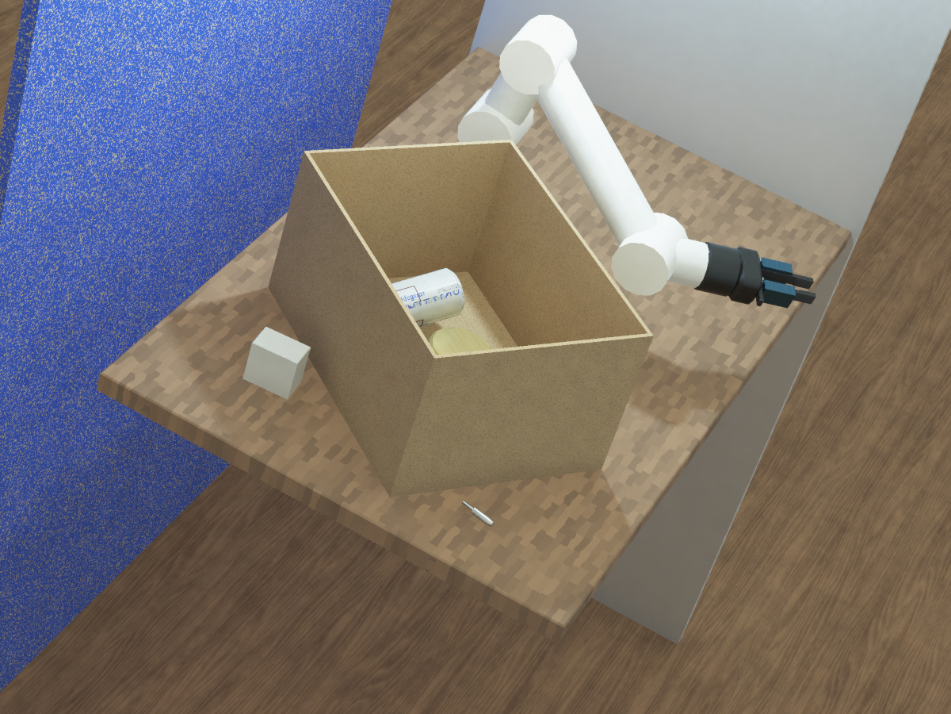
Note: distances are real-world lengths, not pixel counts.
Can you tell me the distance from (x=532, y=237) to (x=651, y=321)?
27.2 centimetres

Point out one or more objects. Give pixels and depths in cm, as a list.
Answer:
- block (276, 362): 301.7 cm

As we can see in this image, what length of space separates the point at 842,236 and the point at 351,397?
977 millimetres

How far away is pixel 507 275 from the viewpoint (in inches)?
127.93

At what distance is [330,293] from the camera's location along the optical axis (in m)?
3.045

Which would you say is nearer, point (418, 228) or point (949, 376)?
point (418, 228)

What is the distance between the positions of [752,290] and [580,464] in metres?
0.348

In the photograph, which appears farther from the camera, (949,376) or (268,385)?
(949,376)

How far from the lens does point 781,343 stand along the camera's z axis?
383.0cm

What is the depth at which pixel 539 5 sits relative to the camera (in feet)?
12.243

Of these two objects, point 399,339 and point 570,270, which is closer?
point 399,339

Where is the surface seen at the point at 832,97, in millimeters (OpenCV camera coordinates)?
(521, -377, 3589)

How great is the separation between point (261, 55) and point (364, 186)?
398 mm

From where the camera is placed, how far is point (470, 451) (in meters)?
2.959

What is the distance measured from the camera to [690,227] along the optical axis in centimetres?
357.6

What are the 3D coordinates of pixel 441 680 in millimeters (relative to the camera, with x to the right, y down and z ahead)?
(-56, 525, 4002)

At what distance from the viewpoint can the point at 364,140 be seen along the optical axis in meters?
5.161

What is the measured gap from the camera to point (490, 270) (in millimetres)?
3287
